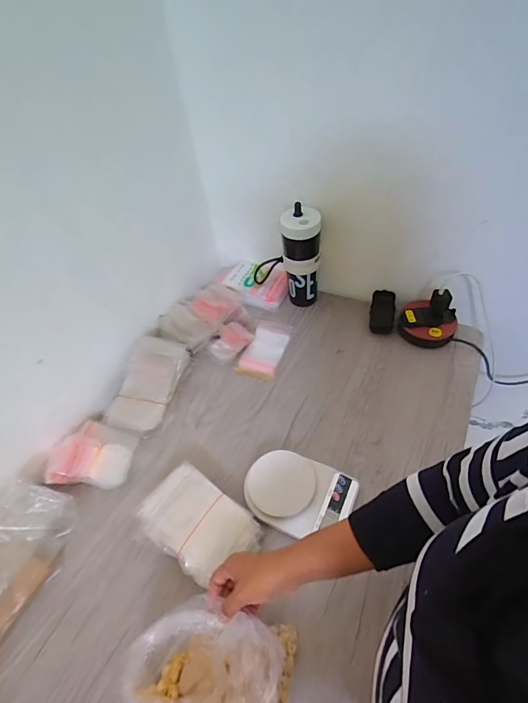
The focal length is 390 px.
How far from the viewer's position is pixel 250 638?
486 millimetres

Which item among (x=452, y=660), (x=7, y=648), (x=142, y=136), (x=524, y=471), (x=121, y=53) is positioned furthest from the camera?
(x=142, y=136)

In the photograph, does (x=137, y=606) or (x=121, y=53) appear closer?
(x=137, y=606)

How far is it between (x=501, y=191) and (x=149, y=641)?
2.645ft

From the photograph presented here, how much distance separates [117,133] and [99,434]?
630 millimetres

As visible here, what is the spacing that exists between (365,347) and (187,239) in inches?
21.25

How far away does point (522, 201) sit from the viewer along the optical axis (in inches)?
24.31

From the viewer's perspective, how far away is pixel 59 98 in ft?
2.598

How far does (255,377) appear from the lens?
849 millimetres

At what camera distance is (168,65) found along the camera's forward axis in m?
0.702

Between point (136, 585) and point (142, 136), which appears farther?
point (142, 136)

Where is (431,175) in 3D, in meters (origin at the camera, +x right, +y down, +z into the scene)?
(0.250, -0.262, 0.586)

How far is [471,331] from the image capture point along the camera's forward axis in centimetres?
88.1

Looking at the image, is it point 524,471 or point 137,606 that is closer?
point 524,471

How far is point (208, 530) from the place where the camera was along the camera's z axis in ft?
2.042

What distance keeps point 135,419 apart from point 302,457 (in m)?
0.344

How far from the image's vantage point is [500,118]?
43.7 centimetres

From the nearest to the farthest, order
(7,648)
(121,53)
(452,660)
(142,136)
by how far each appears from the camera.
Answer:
(452,660) < (7,648) < (121,53) < (142,136)

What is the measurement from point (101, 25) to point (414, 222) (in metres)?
0.644

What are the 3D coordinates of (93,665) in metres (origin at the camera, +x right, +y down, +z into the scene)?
(-0.247, 0.455, 0.571)

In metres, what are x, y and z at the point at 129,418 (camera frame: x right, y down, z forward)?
(-0.272, 0.136, 0.795)

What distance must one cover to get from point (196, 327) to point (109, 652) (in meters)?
0.583

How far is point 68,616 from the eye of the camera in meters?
0.612
